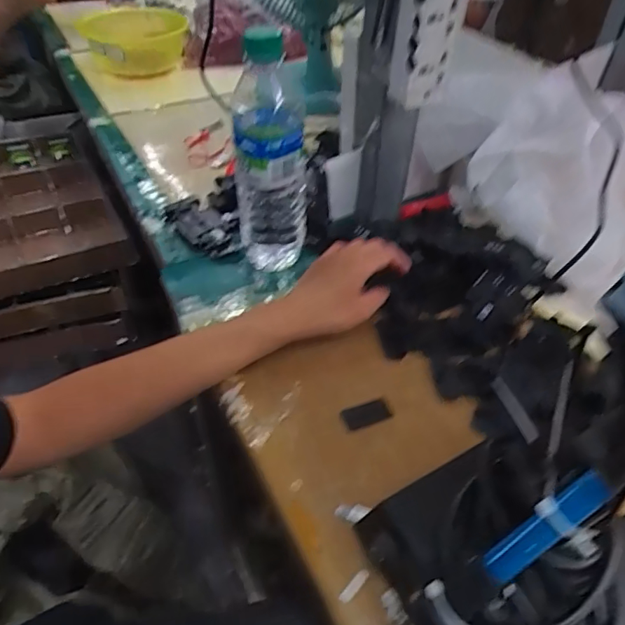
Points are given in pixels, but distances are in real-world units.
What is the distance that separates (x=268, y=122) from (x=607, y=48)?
48.9 centimetres

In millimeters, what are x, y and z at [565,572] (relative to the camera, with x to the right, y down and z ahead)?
(123, 126, 243)

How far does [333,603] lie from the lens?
1.024 ft

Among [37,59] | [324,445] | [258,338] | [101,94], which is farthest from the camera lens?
[37,59]

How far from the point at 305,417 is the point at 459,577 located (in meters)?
0.181

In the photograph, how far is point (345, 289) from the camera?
1.408 ft

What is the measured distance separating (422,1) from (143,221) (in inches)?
14.42

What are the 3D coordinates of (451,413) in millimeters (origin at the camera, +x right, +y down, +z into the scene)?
(113, 83, 407)

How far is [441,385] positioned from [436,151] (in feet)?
0.938

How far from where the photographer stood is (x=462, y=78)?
0.494 metres

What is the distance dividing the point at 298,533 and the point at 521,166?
0.435 meters

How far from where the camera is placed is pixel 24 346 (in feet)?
2.571

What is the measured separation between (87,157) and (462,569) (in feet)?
3.298

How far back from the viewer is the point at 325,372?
0.432m

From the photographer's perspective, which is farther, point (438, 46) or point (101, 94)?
point (101, 94)

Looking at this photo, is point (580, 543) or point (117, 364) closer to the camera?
point (580, 543)

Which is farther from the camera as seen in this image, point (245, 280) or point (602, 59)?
point (602, 59)

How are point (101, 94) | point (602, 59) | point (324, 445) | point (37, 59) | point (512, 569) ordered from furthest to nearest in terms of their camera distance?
point (37, 59) > point (101, 94) > point (602, 59) > point (324, 445) > point (512, 569)

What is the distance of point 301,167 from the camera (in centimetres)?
46.6

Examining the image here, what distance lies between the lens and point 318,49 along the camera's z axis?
0.790 metres

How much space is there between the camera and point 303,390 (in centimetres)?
41.8

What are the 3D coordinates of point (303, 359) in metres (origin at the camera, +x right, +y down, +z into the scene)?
(-0.008, 0.041, 0.441)

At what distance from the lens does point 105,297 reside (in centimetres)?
79.7
